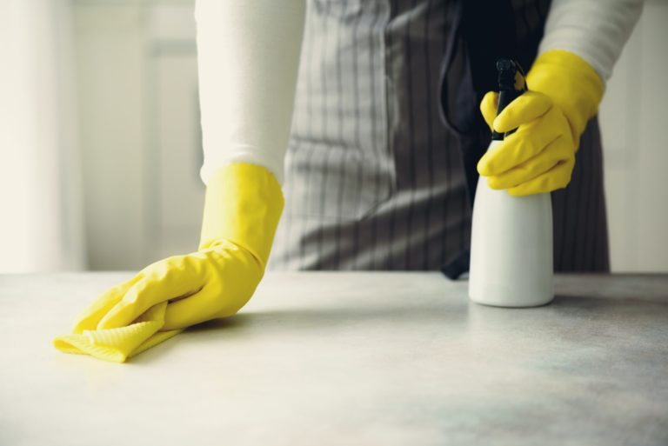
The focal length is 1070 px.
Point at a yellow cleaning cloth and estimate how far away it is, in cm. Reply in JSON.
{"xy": [119, 337], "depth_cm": 93.6}
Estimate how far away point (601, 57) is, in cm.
123.7
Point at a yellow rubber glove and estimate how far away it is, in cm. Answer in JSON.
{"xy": [190, 273], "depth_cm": 101.2}
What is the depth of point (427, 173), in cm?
143.0
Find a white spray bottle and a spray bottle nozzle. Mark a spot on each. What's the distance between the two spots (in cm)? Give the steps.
White spray bottle: pixel (511, 231), depth ≈ 107.9 cm
Spray bottle nozzle: pixel (508, 87), depth ≈ 106.2 cm
Offset in the image plane ≈ 14.4 cm
Depth offset = 107.9 - 106.2 = 1.7 cm
Distance = √(offset in the image plane² + depth offset²) = √(14.4² + 1.7²) = 14.5 cm
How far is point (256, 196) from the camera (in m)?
1.117
